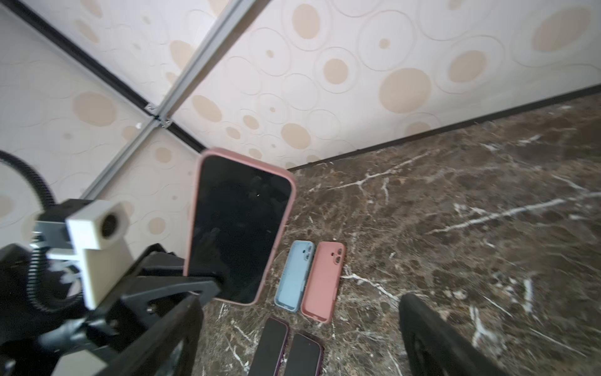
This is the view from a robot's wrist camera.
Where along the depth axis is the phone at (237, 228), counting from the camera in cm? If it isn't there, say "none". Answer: Around 17.3 centimetres
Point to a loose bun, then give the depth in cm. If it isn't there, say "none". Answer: none
